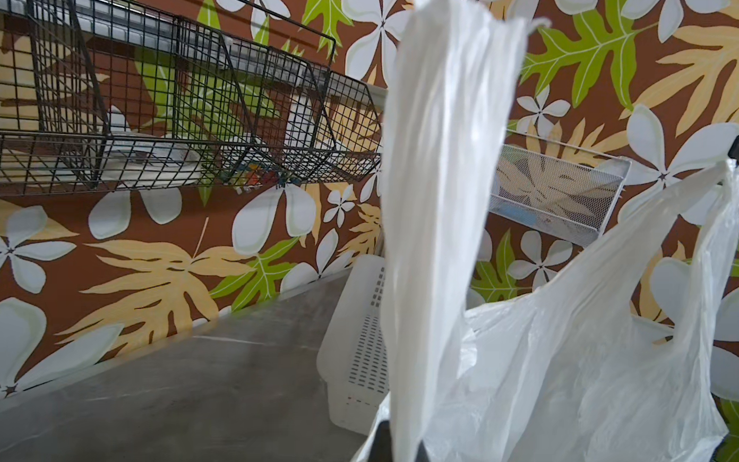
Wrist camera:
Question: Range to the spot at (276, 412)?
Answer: Depth: 47.9 centimetres.

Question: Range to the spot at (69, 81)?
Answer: Depth: 36.0 centimetres.

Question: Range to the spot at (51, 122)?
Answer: Depth: 36.4 centimetres.

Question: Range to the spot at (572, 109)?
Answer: Depth: 68.1 centimetres.

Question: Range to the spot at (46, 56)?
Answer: Depth: 33.9 centimetres.

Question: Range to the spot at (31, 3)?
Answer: Depth: 30.5 centimetres.

